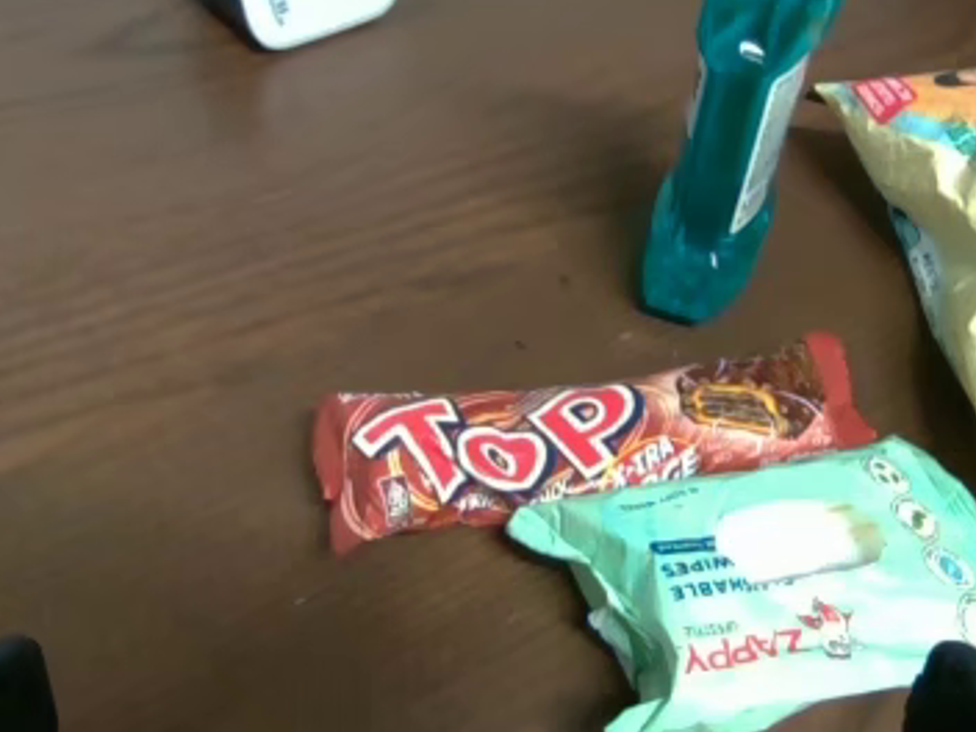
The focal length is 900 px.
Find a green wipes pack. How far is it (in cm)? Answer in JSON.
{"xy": [780, 580], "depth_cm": 21.7}
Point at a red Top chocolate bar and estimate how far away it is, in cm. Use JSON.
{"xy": [428, 458], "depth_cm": 25.6}
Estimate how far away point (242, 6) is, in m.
0.424
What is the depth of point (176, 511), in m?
0.268
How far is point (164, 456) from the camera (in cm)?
28.1
